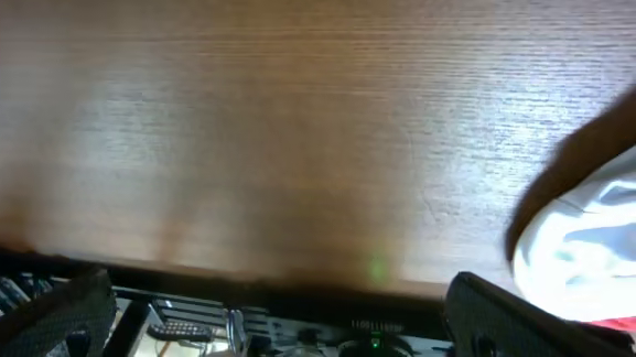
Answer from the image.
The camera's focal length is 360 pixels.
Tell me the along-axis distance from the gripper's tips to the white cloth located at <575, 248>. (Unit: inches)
approximately 3.9 in
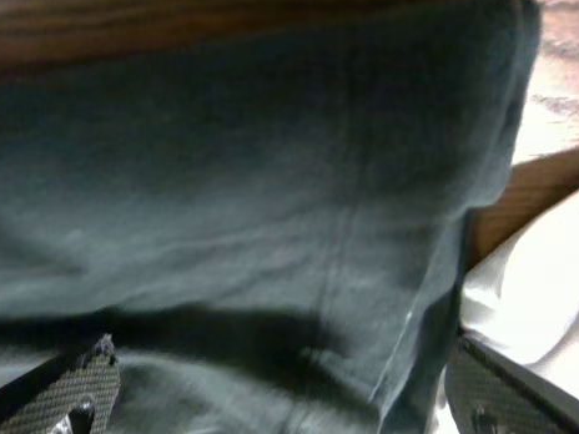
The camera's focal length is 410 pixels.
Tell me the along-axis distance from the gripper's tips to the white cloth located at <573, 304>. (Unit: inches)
approximately 0.7 in
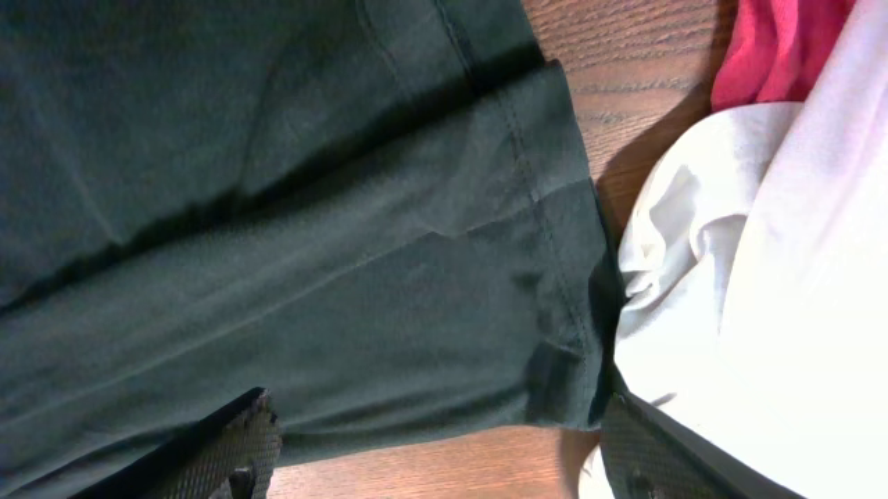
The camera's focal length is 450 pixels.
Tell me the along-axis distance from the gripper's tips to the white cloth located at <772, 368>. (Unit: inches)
approximately 2.0 in
